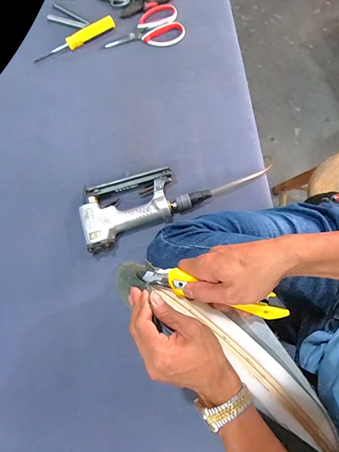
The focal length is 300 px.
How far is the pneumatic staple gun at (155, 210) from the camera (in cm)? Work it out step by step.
Opposite edges: (86, 246), (210, 190)
Real span across the line of sight ≈ 26.5 cm
Apparent span = √((210 − 86)² + (246 − 190)²) = 136 px
Depth = focal length × real span / apparent span = 300 × 26.5 / 136 = 58.5 cm
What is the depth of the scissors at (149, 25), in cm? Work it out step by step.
Opposite edges: (105, 44), (179, 42)
Real span across the line of sight ≈ 16.5 cm
Apparent span = √((179 − 105)² + (44 − 42)²) = 74 px
Depth = focal length × real span / apparent span = 300 × 16.5 / 74 = 66.9 cm
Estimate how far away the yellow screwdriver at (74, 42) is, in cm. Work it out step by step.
Opposite edges: (34, 62), (113, 20)
Real span across the line of sight ≈ 19.7 cm
Apparent span = √((113 − 34)² + (62 − 20)²) = 89 px
Depth = focal length × real span / apparent span = 300 × 19.7 / 89 = 66.4 cm
